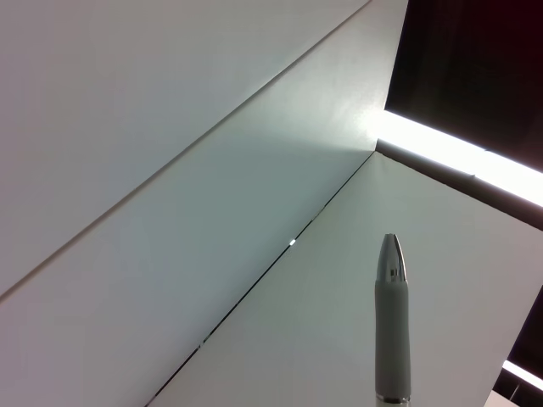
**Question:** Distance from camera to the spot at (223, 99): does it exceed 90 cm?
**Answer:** No.

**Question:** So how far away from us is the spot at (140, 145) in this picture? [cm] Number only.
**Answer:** 48

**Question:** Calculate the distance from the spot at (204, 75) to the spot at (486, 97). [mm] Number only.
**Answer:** 2790

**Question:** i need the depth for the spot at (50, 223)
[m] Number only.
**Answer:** 0.43

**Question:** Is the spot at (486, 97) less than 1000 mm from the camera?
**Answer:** No.

